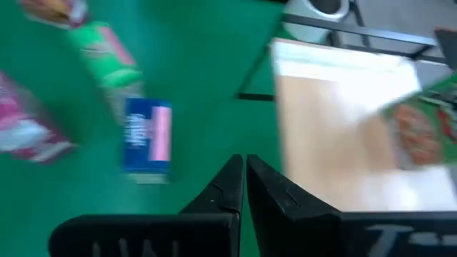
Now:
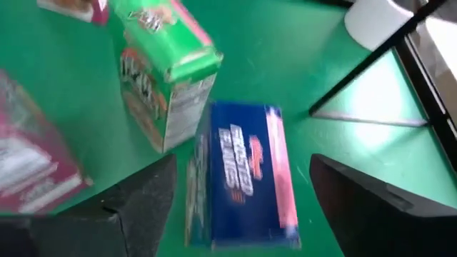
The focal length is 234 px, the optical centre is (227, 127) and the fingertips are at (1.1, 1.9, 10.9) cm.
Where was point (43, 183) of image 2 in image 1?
[45, 145]
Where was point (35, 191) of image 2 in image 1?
[41, 150]
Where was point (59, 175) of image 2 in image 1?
[55, 142]
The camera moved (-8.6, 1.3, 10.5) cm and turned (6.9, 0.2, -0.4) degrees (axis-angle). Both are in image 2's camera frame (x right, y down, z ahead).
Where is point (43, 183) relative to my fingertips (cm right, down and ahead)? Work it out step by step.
Match in image 1: (45, 145)
Lens distortion: small, but the shift is too small to rely on once the turn is undone
Estimated depth ≈ 14.2 cm
Right of the camera ≈ -11.4 cm
Down from the camera ≈ 3.4 cm
Offset = (right, down, depth) - fingertips = (-11.4, 3.4, 14.2) - (1.1, 1.9, 10.9) = (-12.5, 1.5, 3.3) cm
Would the fingertips close on that exact spot? no
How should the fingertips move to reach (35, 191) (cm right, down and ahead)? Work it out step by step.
Match in image 1: (41, 150)
Lens distortion: small, but the shift is too small to rely on once the turn is undone
Estimated depth ≈ 14.5 cm
Right of the camera ≈ -12.1 cm
Down from the camera ≈ 4.0 cm
Offset = (right, down, depth) - fingertips = (-12.1, 4.0, 14.5) - (1.1, 1.9, 10.9) = (-13.2, 2.1, 3.6) cm
Would the fingertips close on that exact spot? no
